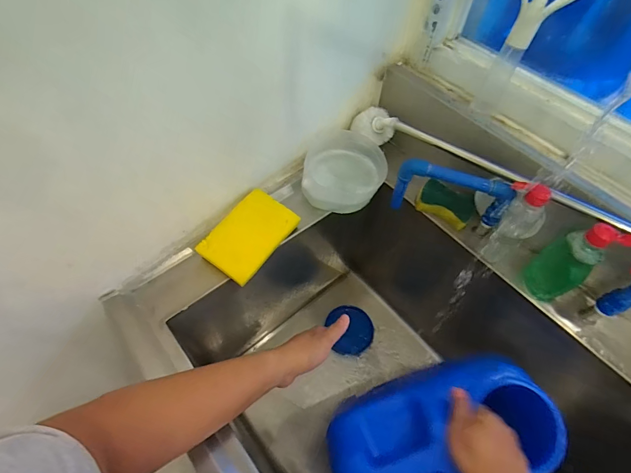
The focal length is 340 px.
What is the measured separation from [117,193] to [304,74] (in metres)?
0.323

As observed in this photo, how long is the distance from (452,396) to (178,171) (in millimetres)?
494

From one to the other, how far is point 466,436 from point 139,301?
479 mm

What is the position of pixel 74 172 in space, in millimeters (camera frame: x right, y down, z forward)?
(-250, -66, 355)

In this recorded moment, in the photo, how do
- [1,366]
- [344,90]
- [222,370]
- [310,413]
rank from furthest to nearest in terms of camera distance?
1. [310,413]
2. [344,90]
3. [1,366]
4. [222,370]

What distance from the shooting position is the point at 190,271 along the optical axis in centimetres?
53.8

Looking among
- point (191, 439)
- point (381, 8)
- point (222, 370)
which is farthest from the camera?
point (381, 8)

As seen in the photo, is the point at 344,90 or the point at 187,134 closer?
the point at 187,134

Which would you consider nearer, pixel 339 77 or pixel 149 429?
pixel 149 429

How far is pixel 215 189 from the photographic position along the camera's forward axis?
0.544 metres

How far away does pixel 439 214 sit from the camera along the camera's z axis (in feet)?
2.049

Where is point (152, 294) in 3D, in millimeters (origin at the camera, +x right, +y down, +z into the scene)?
(-246, 87, 520)

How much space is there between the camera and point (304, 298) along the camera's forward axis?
37.19 inches

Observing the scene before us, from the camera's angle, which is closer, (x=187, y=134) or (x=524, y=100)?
(x=187, y=134)

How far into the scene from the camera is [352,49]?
22.87 inches

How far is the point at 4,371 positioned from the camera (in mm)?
446

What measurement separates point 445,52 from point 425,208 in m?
0.291

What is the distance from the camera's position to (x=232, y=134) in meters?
0.509

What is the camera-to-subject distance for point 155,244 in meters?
0.519

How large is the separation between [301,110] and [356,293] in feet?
1.929

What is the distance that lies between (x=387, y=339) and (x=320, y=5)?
0.769m

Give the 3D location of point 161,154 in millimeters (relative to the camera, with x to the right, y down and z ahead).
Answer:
(-199, -106, 443)

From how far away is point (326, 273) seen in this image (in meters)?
0.978
